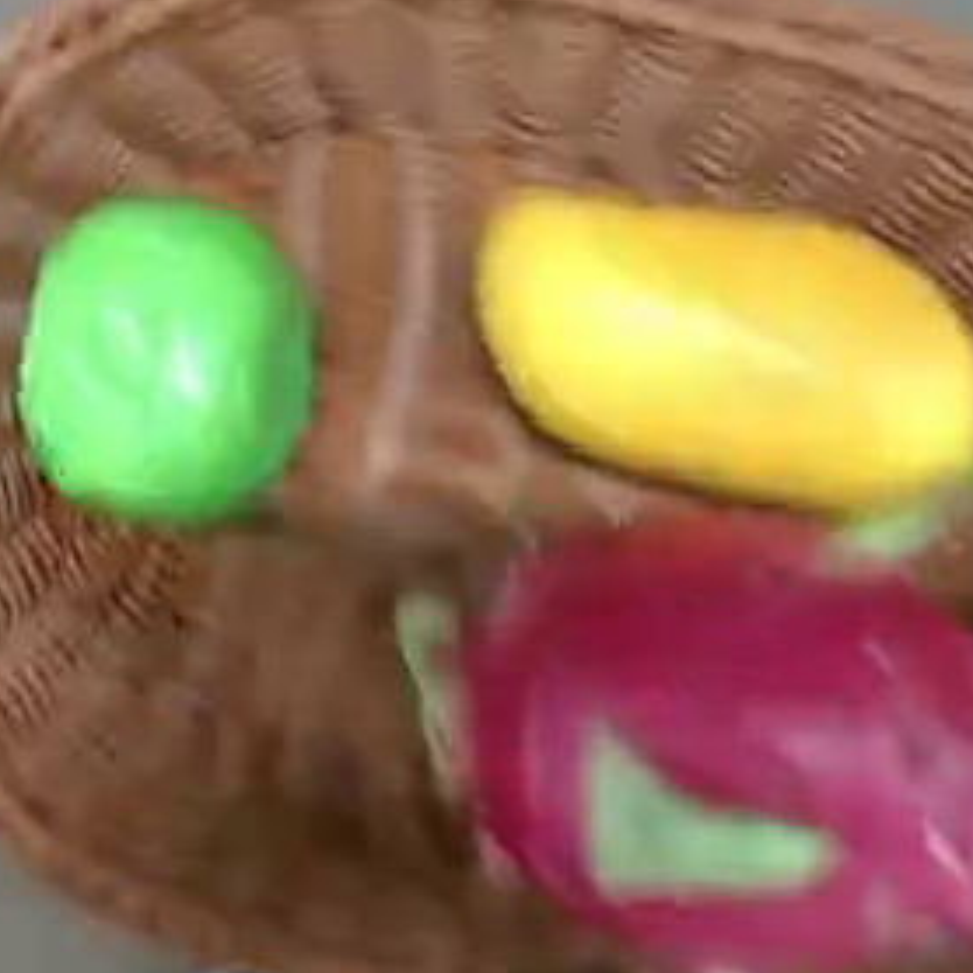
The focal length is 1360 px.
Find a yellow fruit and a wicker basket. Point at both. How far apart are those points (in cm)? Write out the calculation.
Yellow fruit: at (740, 351), depth ~ 29.3 cm
Wicker basket: at (169, 719), depth ~ 36.3 cm
Offset in the image plane ~ 15.6 cm
Depth offset = 36.3 - 29.3 = 7.0 cm
Straight-line distance = sqrt(offset in the image plane**2 + depth offset**2) = sqrt(15.6**2 + 7.0**2) = 17.1 cm
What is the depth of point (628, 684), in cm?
26.1
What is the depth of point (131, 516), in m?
0.305
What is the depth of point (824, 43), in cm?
28.3
